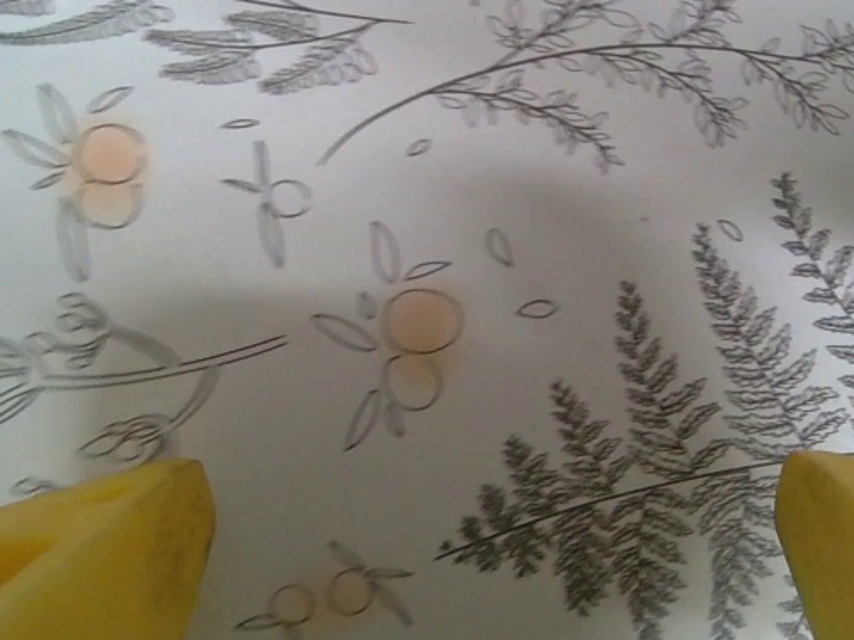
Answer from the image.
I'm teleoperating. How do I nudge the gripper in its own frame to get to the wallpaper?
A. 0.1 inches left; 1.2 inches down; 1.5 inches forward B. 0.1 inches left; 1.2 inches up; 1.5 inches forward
B. 0.1 inches left; 1.2 inches up; 1.5 inches forward
